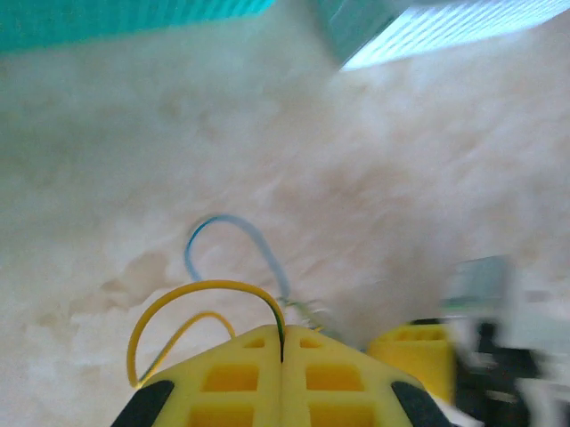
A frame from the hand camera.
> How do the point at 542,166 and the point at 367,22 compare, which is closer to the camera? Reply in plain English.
The point at 367,22 is nearer the lens.
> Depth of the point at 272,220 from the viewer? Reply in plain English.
Maybe 24.2 centimetres.
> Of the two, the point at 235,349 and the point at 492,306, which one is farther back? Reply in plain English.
The point at 492,306 is further away.
